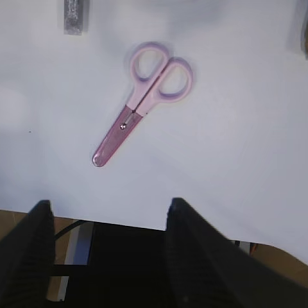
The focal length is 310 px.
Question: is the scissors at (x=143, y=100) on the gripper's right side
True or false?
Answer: true

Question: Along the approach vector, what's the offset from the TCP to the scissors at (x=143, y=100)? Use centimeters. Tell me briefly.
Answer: The along-axis distance from the fingertips to the scissors at (x=143, y=100) works out to 15.1 centimeters.

